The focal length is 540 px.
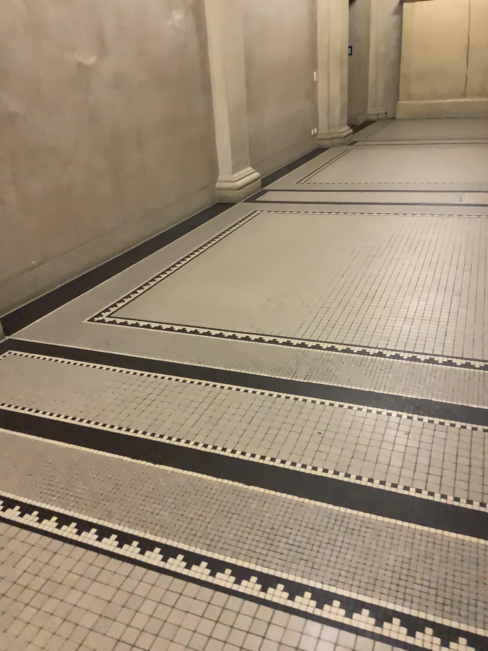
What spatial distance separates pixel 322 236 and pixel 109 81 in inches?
82.8

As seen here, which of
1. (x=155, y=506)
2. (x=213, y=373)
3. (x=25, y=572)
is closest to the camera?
(x=25, y=572)

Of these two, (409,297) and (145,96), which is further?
(145,96)

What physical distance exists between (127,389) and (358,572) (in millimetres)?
1400

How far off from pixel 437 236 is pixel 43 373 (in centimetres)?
321

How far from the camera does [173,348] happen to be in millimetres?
2910

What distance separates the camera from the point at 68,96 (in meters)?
3.77

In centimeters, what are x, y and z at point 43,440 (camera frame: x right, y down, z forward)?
(-82, 50, 221)

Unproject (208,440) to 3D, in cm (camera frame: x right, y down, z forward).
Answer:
(-14, 48, 215)

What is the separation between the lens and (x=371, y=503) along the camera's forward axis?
1.77 m

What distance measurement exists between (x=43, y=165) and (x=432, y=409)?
2890mm

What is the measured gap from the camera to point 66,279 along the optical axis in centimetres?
397

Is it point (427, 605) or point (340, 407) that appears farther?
point (340, 407)

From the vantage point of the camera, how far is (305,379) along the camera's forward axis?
2520 millimetres

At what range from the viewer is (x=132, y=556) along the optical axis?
1639 millimetres

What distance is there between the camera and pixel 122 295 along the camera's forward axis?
12.0 ft

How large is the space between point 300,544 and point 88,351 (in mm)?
1719

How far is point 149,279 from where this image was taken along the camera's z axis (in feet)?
12.9

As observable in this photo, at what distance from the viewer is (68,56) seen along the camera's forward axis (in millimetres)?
3734

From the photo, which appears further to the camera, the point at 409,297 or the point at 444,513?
the point at 409,297

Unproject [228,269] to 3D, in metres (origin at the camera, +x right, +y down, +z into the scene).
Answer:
(-0.10, -0.36, 4.00)

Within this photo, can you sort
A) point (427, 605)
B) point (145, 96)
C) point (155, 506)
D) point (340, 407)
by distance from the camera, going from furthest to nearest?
point (145, 96)
point (340, 407)
point (155, 506)
point (427, 605)

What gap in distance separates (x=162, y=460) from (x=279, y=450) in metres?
0.45
